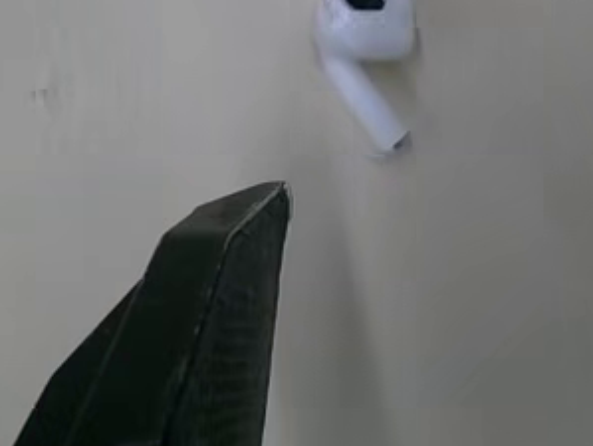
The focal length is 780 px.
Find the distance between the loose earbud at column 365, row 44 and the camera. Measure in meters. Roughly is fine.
0.12 m
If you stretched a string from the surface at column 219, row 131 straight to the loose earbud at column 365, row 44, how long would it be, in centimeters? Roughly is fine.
3 cm
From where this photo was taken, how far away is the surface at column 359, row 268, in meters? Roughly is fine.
0.14 m
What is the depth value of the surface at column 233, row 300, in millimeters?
79 mm
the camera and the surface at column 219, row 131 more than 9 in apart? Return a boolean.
false
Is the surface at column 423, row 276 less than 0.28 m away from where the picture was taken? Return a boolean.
true
